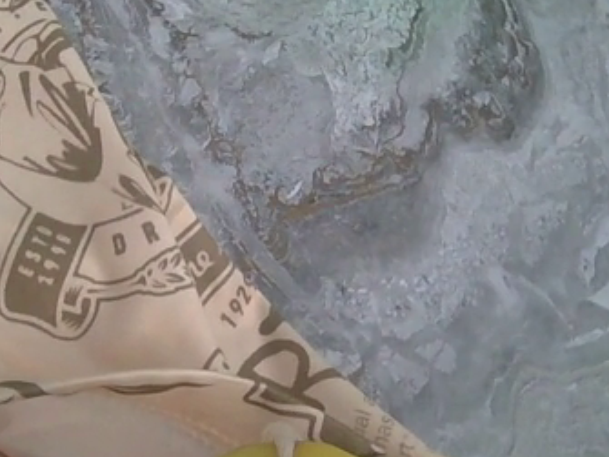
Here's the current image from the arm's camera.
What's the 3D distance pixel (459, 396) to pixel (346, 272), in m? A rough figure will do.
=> 0.06 metres.
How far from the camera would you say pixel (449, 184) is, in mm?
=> 289 millimetres.
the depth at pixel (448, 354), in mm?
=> 252 millimetres.
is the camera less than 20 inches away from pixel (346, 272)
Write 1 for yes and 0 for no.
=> 1
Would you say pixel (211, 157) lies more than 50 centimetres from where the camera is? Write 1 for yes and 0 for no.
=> 0
